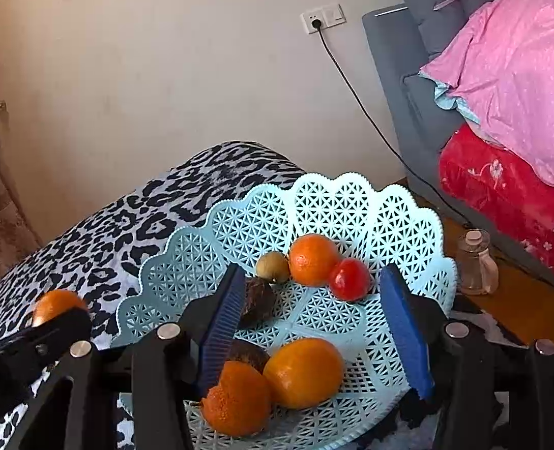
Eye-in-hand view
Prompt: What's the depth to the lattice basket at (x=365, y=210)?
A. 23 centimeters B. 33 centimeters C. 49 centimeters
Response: A. 23 centimeters

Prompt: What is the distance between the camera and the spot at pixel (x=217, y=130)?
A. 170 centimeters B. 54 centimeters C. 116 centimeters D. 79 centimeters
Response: C. 116 centimeters

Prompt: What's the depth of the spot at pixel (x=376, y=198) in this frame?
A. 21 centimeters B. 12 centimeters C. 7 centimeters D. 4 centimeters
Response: A. 21 centimeters

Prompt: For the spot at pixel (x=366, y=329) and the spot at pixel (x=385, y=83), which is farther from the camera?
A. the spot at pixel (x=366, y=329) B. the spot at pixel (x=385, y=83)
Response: B. the spot at pixel (x=385, y=83)

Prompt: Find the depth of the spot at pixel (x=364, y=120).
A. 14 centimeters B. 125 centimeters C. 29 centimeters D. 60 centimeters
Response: B. 125 centimeters

